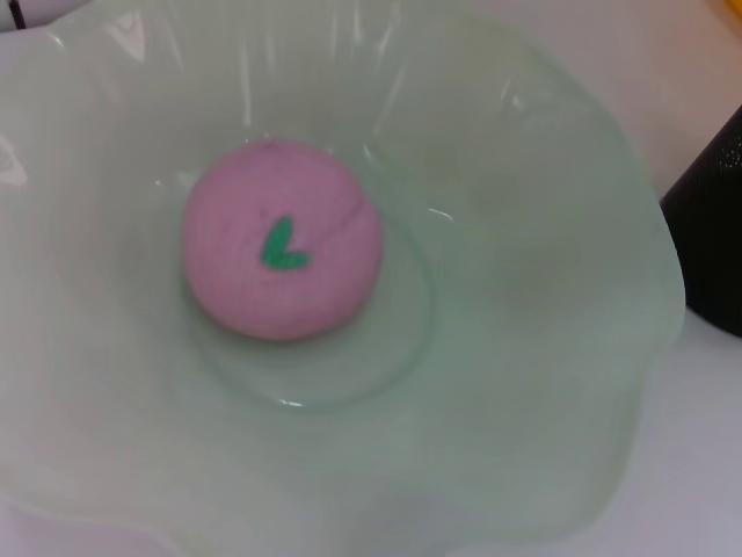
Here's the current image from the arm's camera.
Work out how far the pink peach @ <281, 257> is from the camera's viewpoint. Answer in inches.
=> Somewhere near 8.2 in.
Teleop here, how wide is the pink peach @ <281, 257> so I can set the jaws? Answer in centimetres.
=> 6.3 cm
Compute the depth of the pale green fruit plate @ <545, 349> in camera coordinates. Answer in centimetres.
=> 24.8 cm from the camera.
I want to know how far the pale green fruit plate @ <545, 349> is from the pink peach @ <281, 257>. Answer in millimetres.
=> Approximately 101 mm.
